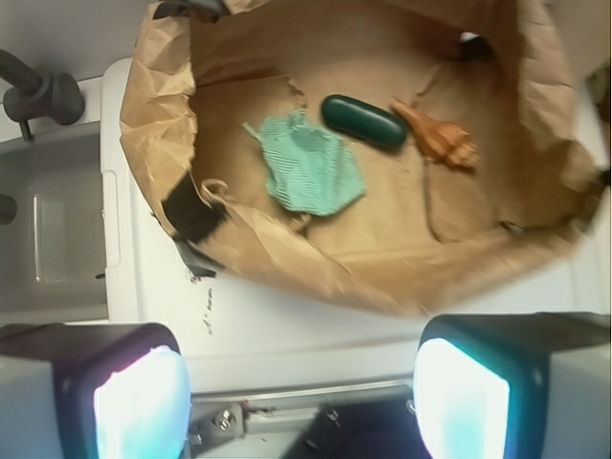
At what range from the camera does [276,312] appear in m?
0.25

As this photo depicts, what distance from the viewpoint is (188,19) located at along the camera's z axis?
149 mm

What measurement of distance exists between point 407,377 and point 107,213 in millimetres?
281

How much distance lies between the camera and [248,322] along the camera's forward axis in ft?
0.83

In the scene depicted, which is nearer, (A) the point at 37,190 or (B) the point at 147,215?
(B) the point at 147,215

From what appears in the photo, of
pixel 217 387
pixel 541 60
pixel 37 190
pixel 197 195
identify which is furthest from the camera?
pixel 37 190

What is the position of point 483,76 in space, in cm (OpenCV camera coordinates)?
(15.8, -13.0, 24.6)

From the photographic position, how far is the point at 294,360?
0.812 ft

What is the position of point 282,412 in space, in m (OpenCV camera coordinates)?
(-0.007, 0.141, 0.244)

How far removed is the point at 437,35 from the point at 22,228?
46.3 cm

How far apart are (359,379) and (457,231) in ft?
0.46

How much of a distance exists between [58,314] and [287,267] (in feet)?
0.85

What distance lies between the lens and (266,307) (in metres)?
0.25

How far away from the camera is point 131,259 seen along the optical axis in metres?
0.26

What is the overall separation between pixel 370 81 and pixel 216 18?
0.15m

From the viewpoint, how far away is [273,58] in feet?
0.85

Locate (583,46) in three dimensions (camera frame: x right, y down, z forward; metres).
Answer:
(0.242, -0.155, 0.222)

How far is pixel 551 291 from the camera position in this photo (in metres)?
0.24

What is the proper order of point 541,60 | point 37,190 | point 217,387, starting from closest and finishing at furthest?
point 541,60, point 217,387, point 37,190

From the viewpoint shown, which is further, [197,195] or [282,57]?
[282,57]

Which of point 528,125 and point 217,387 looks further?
point 217,387

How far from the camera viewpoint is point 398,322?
0.25m

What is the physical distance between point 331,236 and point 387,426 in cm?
14.7
